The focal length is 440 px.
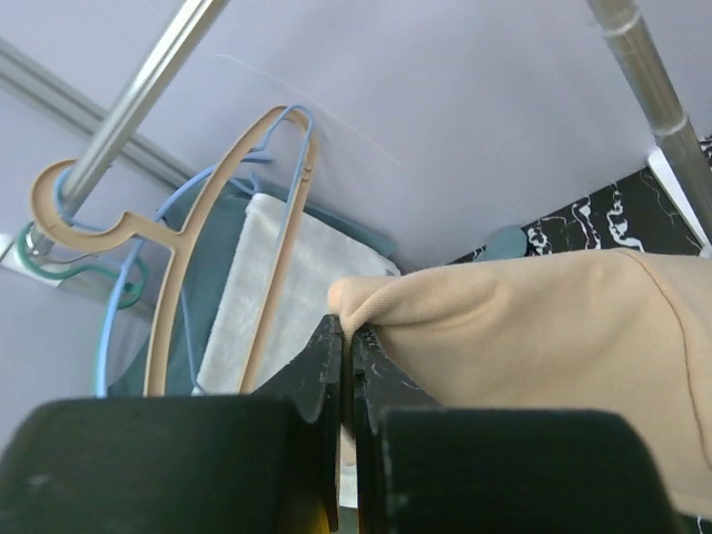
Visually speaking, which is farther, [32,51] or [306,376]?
[32,51]

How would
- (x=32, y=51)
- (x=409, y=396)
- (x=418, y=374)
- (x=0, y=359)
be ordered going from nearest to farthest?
(x=409, y=396), (x=418, y=374), (x=0, y=359), (x=32, y=51)

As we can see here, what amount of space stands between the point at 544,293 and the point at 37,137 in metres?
0.532

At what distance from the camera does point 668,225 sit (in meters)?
0.541

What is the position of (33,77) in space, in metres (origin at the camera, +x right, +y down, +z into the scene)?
(-0.349, -0.209, 0.463)

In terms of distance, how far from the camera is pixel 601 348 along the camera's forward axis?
18.1cm

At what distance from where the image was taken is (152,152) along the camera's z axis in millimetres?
548

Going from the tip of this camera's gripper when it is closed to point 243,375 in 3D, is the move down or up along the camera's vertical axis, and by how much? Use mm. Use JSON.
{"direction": "down", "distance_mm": 80}

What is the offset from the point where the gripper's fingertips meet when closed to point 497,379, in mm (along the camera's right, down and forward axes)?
(56, 22, 17)

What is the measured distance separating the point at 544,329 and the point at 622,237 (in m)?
0.491

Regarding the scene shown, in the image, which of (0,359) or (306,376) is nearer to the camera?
(306,376)

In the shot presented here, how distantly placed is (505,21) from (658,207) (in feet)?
1.048

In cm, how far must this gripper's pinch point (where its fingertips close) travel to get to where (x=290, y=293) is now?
40.5

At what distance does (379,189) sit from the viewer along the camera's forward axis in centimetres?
61.4

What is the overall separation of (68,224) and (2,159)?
0.565ft

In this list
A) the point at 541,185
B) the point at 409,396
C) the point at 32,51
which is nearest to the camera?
the point at 409,396

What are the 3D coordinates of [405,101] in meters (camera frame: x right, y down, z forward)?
(0.056, -0.199, 0.508)

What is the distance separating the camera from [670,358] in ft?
0.604

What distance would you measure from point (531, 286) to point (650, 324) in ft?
0.198

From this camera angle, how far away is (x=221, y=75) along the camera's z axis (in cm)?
47.9

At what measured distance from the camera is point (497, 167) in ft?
1.941

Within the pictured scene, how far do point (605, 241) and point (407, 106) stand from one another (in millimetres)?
328

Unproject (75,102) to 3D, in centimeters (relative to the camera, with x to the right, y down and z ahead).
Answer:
(-32.1, -19.1, 48.8)

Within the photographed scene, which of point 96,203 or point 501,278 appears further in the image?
point 96,203

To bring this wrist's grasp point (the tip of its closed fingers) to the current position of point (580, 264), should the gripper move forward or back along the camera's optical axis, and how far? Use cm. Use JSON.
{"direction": "forward", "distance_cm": 3.7}

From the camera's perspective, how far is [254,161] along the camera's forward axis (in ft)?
1.825

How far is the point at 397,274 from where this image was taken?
0.710 m
